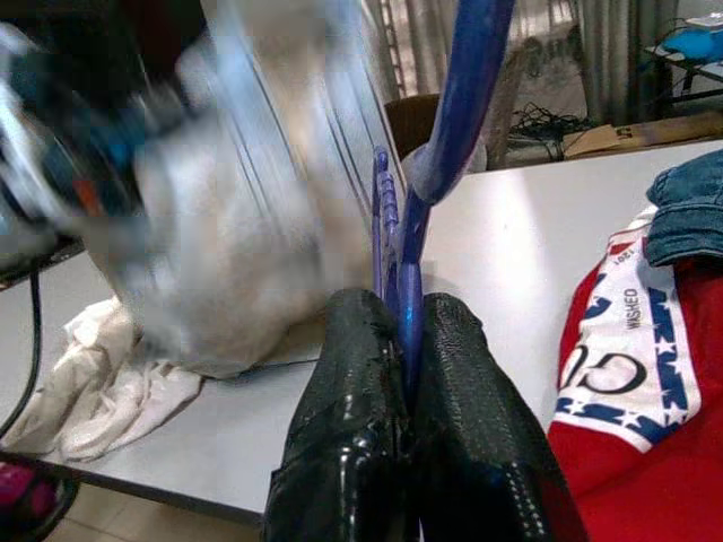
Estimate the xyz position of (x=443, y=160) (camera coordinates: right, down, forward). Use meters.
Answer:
(0.011, -0.015, 0.062)

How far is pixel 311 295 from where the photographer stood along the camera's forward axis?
335mm

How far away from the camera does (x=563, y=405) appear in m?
0.258

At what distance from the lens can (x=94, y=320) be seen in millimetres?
448

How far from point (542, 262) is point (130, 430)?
399 millimetres

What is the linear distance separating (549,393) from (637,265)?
0.372 feet

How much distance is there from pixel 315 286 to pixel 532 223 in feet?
1.078

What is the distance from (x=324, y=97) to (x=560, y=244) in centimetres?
31.9

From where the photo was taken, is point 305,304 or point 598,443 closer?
point 598,443

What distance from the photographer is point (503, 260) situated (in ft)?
1.585

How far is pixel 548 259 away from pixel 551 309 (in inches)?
3.60

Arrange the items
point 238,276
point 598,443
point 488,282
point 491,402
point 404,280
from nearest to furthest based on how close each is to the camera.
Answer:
point 491,402 → point 404,280 → point 598,443 → point 238,276 → point 488,282

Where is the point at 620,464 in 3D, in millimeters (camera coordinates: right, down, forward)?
(125, 94, 217)

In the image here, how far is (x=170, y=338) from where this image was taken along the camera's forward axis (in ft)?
1.174

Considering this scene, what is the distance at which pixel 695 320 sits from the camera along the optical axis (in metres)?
0.268

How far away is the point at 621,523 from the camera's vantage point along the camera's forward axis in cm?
19.7

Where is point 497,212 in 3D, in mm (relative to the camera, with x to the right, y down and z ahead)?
(183, -74, 609)

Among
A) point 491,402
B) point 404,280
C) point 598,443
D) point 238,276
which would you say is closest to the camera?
point 491,402

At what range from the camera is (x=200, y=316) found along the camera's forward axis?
1.075ft

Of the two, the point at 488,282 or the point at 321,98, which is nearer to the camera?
the point at 321,98

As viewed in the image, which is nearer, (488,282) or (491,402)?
(491,402)

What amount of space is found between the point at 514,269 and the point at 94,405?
0.400 metres

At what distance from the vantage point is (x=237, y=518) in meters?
0.287
